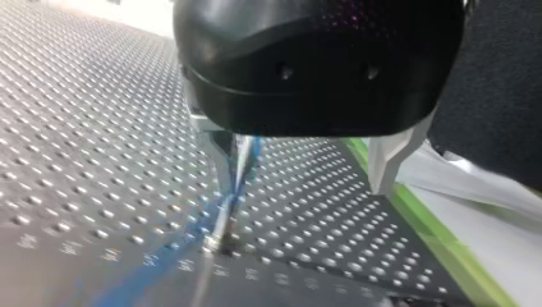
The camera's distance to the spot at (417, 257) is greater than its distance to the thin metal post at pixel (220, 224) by 8 centimeters.
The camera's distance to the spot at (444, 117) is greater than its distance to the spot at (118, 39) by 20 centimeters.
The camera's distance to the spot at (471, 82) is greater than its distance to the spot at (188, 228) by 55 centimeters.
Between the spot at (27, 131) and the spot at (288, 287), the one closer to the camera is the spot at (288, 287).
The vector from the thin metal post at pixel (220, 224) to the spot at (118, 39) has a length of 51 centimeters.
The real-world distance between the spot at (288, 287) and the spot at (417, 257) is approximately 14 centimeters.
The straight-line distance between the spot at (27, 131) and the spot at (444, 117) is 78 centimeters.
